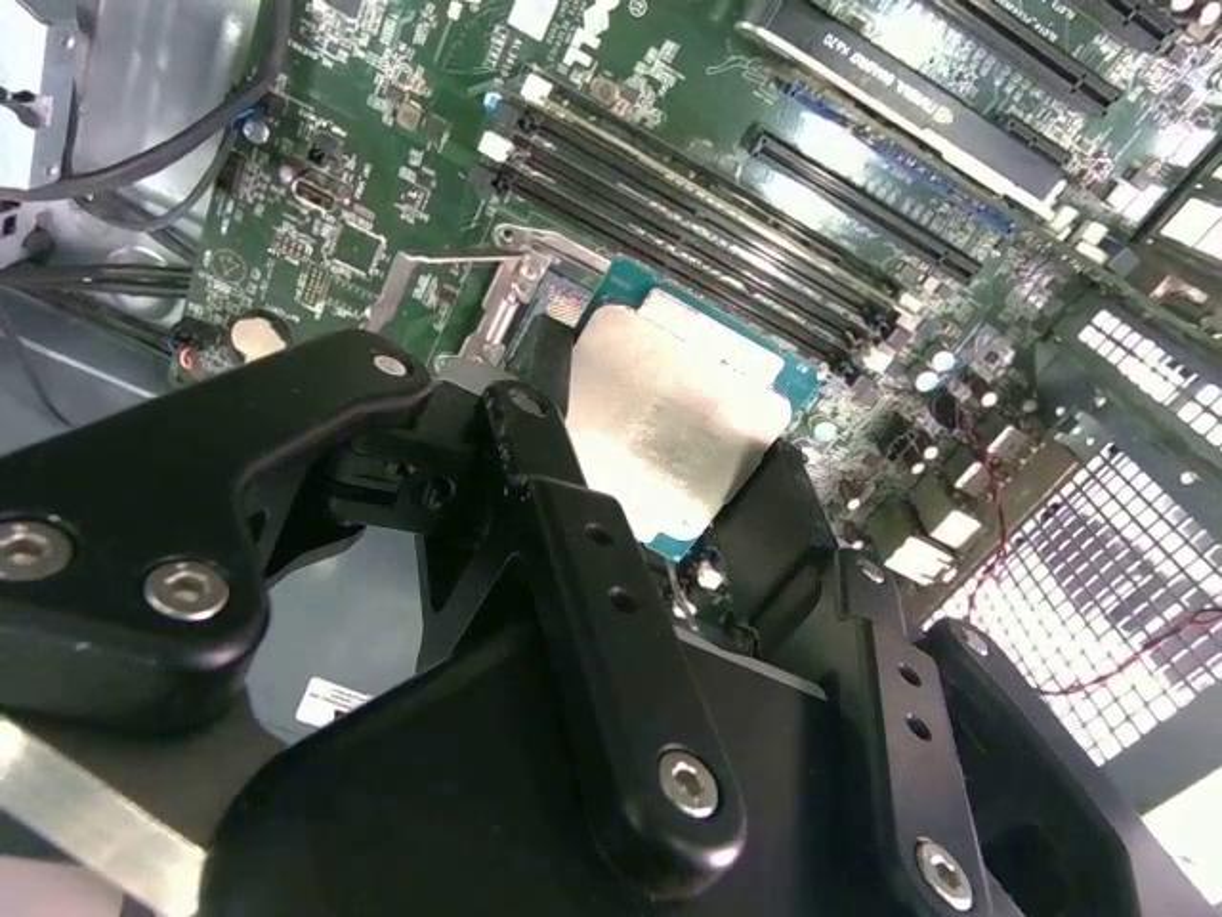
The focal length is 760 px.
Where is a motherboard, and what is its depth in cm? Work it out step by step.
Position in the image: (825, 214)
Edge pixels: (191, 292), (1140, 292)
Apparent span = 1140 - 191 = 949 px
Physical span ≈ 30.6 cm
Distance = focal length * physical span / apparent span = 760 * 30.6 / 949 = 24.5 cm
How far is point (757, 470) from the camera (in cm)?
14.5
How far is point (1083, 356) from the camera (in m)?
0.257
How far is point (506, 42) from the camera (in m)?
0.233
